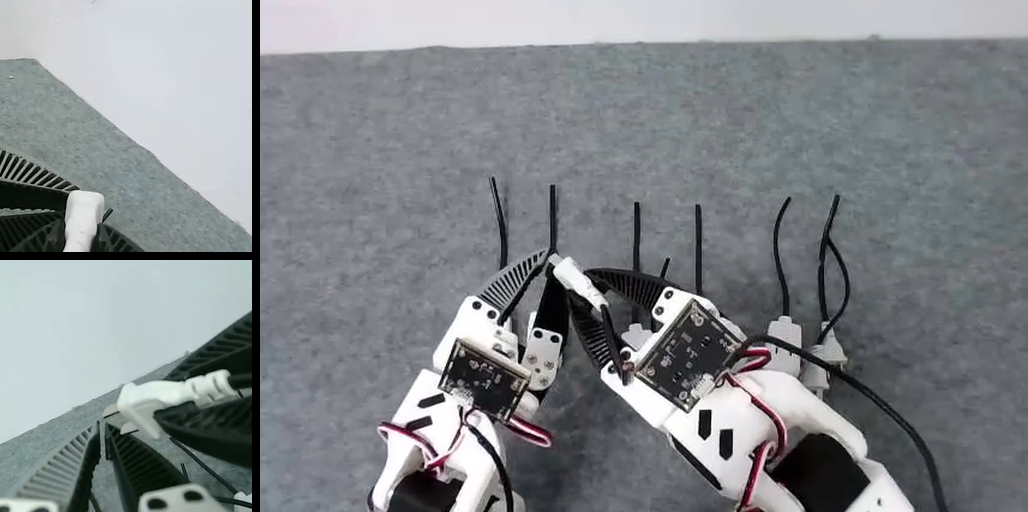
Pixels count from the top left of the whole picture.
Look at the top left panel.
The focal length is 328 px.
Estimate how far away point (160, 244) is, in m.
0.426
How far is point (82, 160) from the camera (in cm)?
51.2
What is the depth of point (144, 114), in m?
0.582
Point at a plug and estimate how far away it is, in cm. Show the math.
Position in the image: (80, 228)
Edge pixels: (65, 230), (95, 235)
Size in the image = √((95 − 65)² + (235 − 230)²) = 30 px
Physical size ≈ 1.1 cm
Distance from the camera = focal length × physical size ÷ size in the image = 328 × 1.1 ÷ 30 = 12.0 cm
